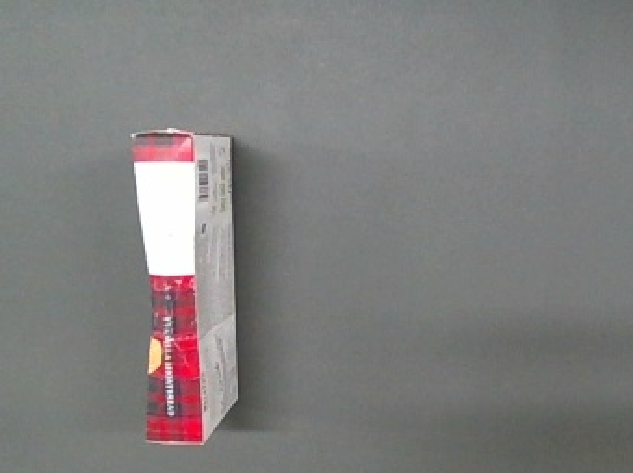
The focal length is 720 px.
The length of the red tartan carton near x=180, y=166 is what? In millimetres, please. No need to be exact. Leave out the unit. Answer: 206
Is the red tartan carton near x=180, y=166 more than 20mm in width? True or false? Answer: True
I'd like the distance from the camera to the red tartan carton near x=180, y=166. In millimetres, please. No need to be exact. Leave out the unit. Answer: 422
